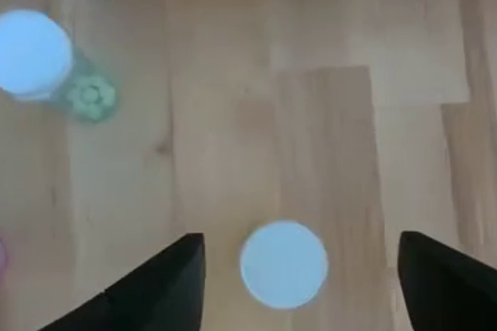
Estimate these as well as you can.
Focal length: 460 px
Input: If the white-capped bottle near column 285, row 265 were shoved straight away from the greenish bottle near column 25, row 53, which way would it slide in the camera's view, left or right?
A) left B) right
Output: B)
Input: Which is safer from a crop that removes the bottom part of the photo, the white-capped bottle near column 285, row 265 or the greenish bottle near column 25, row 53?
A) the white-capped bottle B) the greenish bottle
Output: B)
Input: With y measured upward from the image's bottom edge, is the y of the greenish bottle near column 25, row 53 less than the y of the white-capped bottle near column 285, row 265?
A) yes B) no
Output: B)
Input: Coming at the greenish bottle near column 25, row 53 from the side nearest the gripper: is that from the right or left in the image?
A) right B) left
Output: A)
